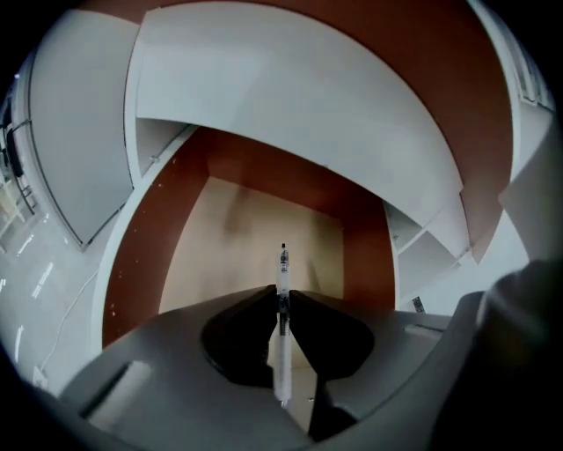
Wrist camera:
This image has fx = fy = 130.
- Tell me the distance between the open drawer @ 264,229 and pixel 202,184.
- 12.3 cm
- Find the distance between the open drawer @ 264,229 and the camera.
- 20.6 cm
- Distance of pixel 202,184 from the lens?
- 19.0 cm
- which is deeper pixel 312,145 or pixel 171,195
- Pixel 171,195
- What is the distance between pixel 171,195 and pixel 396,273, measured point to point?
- 28.7 cm
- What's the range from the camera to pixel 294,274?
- 19.3 cm
